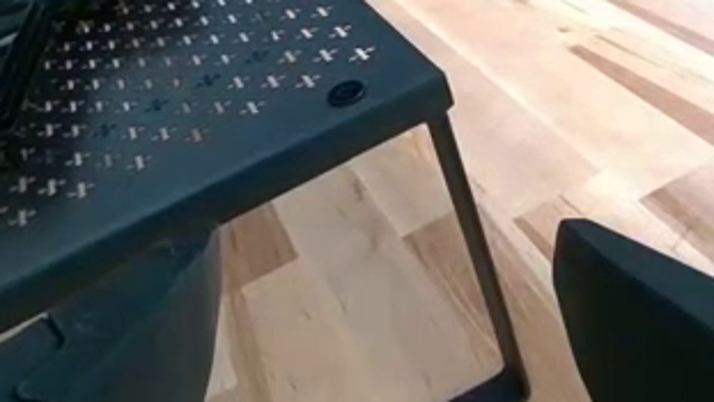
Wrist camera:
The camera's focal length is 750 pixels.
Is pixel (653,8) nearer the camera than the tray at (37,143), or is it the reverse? The tray at (37,143).
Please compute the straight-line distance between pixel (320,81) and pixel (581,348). 0.108 m.
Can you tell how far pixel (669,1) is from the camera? 0.403 m.
